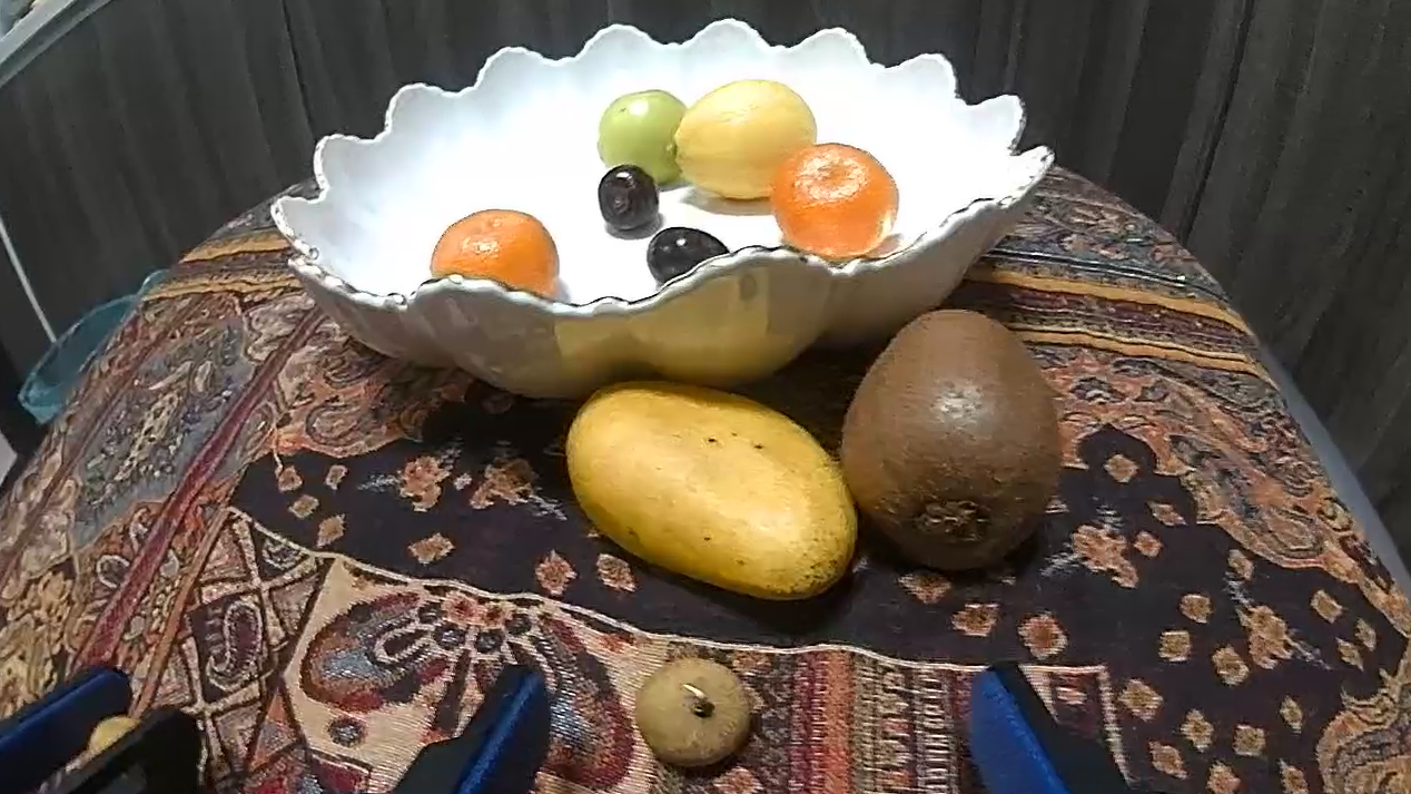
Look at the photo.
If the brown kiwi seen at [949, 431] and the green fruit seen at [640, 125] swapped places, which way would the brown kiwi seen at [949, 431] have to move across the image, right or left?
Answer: left
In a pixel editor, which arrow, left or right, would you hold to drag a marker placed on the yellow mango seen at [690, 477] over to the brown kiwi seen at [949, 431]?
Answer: right
